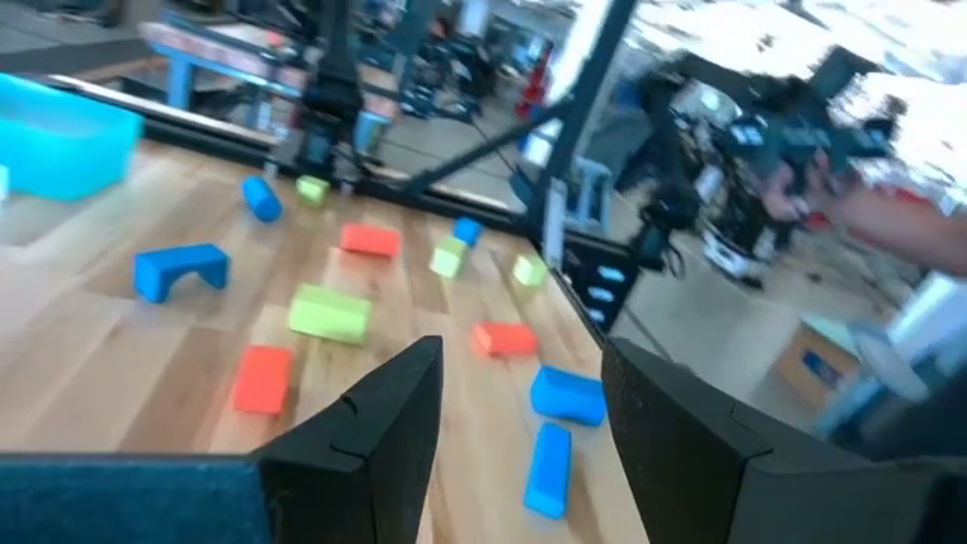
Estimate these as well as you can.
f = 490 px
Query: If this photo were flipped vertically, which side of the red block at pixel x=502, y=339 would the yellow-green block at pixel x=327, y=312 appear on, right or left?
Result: left
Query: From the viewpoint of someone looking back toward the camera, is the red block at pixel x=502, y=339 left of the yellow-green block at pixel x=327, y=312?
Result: yes
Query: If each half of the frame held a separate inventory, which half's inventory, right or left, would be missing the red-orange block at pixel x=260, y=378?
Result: right
